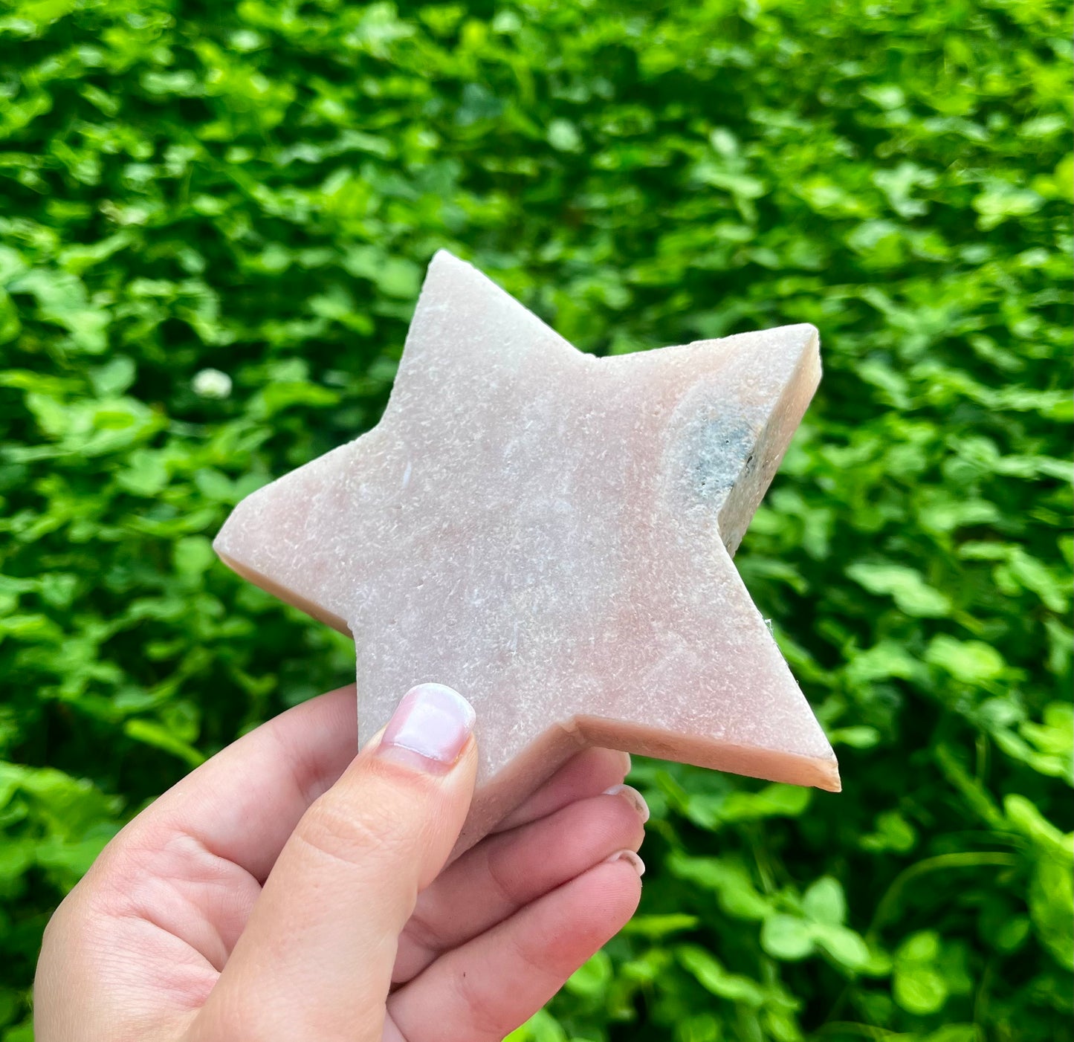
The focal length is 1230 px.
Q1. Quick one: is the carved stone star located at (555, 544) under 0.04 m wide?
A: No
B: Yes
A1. A

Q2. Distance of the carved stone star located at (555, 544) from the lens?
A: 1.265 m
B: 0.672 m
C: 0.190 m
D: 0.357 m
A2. C

